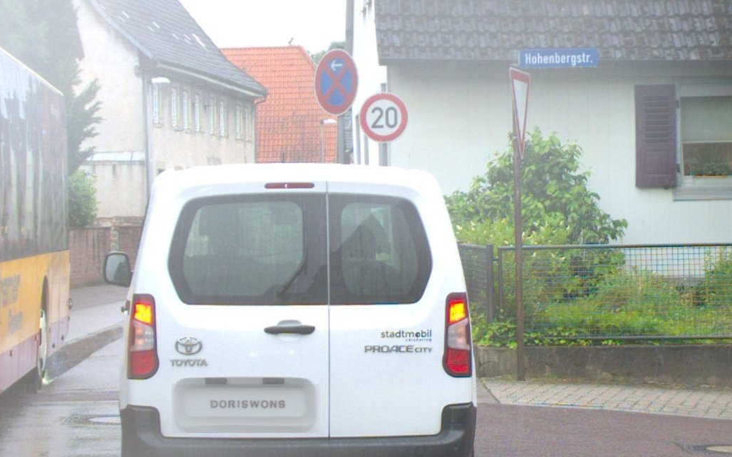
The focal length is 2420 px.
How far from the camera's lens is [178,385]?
1159 cm

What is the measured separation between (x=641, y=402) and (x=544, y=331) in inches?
73.7

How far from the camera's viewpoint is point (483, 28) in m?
29.8

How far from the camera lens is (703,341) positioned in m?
20.1

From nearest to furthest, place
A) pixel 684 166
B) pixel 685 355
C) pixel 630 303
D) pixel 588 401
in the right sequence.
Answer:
pixel 588 401, pixel 685 355, pixel 630 303, pixel 684 166

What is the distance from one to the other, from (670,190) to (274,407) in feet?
61.4

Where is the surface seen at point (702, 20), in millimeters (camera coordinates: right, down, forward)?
(4174, -2570, 30031)

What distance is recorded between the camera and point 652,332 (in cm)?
2030

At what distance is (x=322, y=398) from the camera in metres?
11.6

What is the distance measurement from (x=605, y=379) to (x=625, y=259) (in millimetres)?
8283

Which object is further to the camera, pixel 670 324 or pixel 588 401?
pixel 670 324

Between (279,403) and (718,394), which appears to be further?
(718,394)

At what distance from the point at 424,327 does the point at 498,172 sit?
1819cm

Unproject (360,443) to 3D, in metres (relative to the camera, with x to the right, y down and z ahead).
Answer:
(-0.03, 1.03, 11.61)

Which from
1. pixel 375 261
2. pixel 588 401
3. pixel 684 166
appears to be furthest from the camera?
pixel 684 166

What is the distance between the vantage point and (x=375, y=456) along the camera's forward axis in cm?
1154

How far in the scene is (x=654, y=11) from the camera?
30.3 metres

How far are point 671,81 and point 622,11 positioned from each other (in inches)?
45.0

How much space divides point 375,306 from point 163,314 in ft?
3.36

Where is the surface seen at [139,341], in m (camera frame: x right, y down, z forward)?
(-1.19, 0.59, 12.70)

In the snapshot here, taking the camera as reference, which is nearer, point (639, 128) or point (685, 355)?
point (685, 355)

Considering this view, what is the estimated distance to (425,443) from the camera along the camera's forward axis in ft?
38.2

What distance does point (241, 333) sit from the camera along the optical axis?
11573 millimetres
